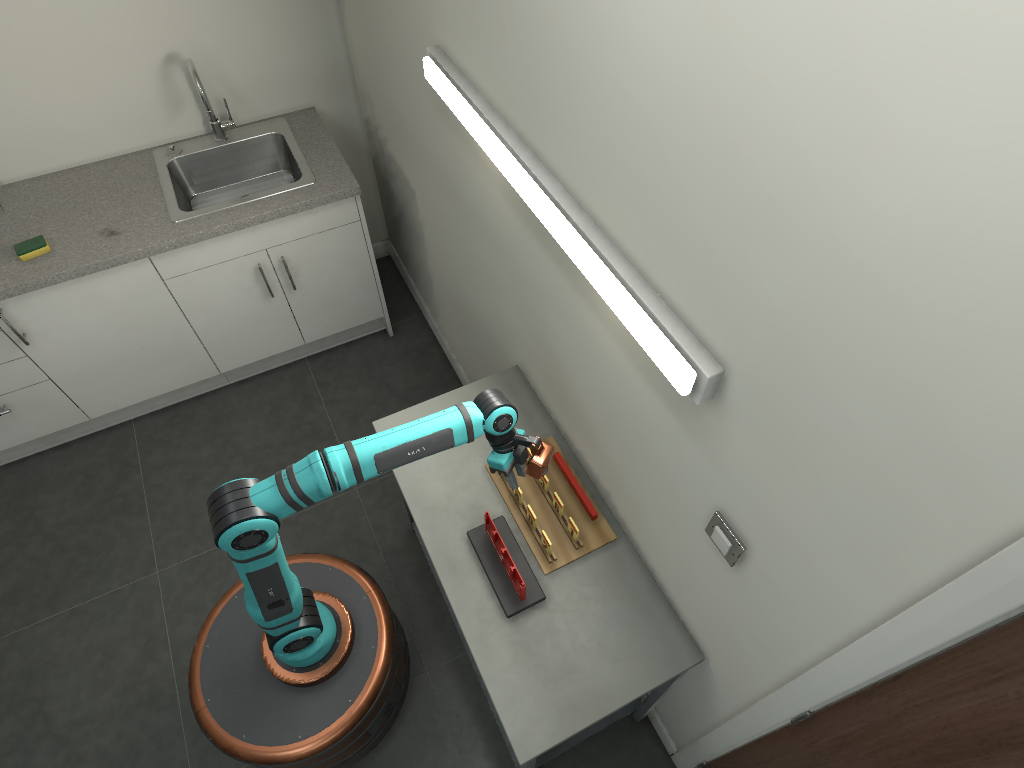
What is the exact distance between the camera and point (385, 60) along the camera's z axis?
7.125 ft

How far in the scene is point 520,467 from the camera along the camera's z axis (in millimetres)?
1525

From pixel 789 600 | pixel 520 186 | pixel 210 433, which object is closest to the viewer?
pixel 789 600

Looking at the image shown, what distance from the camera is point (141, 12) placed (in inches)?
87.38

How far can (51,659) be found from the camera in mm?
2256

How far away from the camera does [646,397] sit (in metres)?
1.30

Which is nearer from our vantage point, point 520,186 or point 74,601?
point 520,186

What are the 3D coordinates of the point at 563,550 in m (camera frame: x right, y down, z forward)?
(0.135, 0.437, 1.661)

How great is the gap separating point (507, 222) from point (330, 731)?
4.778ft

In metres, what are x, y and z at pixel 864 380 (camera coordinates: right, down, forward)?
(0.420, -0.004, 0.753)

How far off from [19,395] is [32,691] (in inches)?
42.48

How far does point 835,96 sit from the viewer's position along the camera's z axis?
0.65m

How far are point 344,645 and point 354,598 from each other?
157 millimetres

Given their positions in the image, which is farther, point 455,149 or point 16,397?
point 16,397

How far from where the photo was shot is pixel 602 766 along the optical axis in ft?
6.72

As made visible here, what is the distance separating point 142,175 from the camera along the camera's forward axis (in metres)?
2.44

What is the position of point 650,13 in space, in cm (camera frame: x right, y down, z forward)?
(18.8, -50.3, 86.0)

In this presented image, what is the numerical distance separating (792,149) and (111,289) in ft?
7.78

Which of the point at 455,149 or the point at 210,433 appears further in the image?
the point at 210,433

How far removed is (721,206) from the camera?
87.2 cm

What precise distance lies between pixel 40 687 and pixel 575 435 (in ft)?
6.81

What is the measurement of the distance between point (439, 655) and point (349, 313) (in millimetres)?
1527

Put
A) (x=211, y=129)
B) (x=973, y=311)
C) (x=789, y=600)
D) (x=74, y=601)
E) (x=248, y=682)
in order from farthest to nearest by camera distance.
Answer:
(x=211, y=129) → (x=74, y=601) → (x=248, y=682) → (x=789, y=600) → (x=973, y=311)
